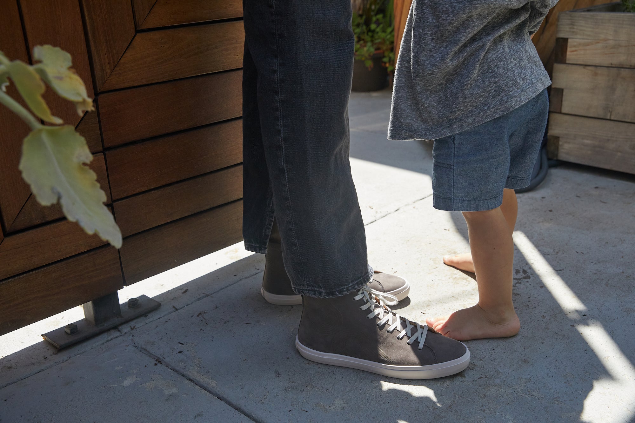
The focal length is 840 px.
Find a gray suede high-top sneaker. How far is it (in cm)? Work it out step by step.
Location: (375, 338)
Edges: (300, 319), (469, 361)
Apparent size = sqrt((469 - 300)^2 + (361 - 319)^2) = 174 px
Real size ≈ 27.7 cm
Depth = focal length * real size / apparent size = 840 * 27.7 / 174 = 133.7 cm
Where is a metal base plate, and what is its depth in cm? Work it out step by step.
Location: (94, 329)
Edges: (50, 342), (160, 303)
Apparent size = sqrt((160 - 50)^2 + (342 - 303)^2) = 117 px
Real size ≈ 20.1 cm
Depth = focal length * real size / apparent size = 840 * 20.1 / 117 = 144.3 cm
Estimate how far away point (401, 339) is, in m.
1.333
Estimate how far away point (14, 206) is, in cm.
131.0
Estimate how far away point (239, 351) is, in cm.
139.8
